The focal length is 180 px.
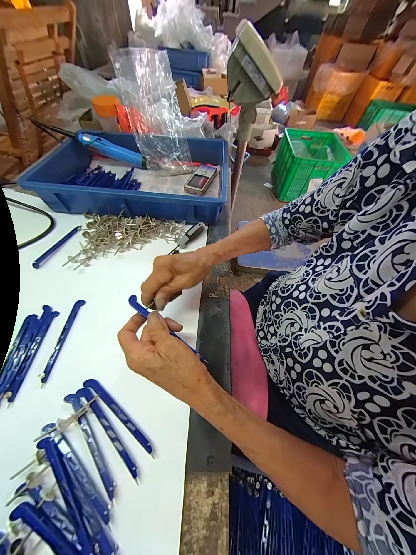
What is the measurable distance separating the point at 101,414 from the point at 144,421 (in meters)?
0.056

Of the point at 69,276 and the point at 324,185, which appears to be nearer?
the point at 324,185

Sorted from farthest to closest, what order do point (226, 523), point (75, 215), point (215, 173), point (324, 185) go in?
point (215, 173) > point (75, 215) > point (324, 185) > point (226, 523)

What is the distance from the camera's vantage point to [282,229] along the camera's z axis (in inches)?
12.95

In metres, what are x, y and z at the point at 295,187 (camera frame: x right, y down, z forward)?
(0.798, -0.819, 1.604)

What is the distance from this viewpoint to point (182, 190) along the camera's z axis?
49.1 cm

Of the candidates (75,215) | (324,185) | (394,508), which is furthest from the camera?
(75,215)

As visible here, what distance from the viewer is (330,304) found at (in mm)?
206

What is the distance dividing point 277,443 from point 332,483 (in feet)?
0.177

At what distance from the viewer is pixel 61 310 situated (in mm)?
296

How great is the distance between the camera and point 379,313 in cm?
15.5

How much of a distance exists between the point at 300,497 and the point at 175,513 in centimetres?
12.9

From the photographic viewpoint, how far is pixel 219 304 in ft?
1.003

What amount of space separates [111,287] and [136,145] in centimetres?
44.2

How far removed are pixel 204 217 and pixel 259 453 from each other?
0.389 metres

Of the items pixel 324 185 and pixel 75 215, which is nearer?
pixel 324 185

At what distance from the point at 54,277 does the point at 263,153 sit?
8.756 ft

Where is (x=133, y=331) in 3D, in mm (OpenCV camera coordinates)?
(-86, 62, 203)

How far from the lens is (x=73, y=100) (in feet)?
2.232

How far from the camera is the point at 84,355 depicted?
0.261 meters

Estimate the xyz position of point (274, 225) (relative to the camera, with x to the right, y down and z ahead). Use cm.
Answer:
(12.4, -9.6, 32.8)

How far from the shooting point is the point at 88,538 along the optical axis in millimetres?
166

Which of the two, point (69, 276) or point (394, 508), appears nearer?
point (394, 508)
